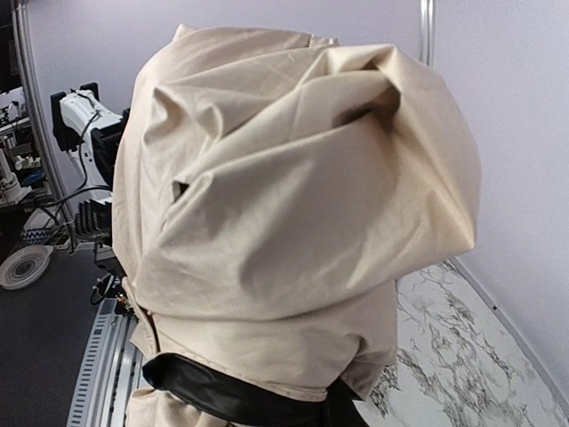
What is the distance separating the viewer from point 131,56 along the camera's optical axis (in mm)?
614

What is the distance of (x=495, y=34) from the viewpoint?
0.45m

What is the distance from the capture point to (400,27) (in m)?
0.67

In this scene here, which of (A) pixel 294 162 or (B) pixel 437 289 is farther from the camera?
(B) pixel 437 289

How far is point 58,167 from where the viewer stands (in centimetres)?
67.8

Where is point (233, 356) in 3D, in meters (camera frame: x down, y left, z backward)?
(0.030, 0.009, -0.059)

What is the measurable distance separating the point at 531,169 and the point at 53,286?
1104 mm

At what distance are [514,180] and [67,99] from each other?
2.805ft

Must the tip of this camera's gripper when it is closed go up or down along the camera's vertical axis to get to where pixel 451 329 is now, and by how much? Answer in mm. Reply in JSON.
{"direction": "down", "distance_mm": 177}

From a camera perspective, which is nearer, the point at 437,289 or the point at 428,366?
the point at 428,366

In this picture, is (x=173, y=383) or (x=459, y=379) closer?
(x=173, y=383)

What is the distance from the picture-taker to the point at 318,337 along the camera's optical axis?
0.202 ft

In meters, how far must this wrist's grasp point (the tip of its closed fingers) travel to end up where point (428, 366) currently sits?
0.48

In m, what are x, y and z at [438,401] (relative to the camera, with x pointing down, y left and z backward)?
(0.304, -0.259, -0.379)

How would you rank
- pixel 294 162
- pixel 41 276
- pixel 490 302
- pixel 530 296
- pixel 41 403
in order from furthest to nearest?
pixel 41 276 > pixel 490 302 > pixel 530 296 > pixel 41 403 > pixel 294 162

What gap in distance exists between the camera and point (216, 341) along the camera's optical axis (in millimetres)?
61

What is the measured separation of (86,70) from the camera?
0.60 metres

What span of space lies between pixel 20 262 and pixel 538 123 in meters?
1.31

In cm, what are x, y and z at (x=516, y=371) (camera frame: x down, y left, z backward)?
(29.2, -43.9, -38.7)

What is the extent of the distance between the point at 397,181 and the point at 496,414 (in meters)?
0.54

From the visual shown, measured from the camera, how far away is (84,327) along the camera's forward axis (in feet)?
1.72

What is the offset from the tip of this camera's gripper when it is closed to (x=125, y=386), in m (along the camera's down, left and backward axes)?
(0.247, 0.260, -0.328)

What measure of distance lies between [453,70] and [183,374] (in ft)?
2.70

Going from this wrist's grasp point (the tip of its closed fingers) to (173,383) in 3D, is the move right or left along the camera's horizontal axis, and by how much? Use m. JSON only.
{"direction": "left", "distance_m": 0.025}

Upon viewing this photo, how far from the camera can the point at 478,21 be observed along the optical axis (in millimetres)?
487

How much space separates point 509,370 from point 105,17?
1.14 meters

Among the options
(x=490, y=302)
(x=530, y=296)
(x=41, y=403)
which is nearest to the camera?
(x=41, y=403)
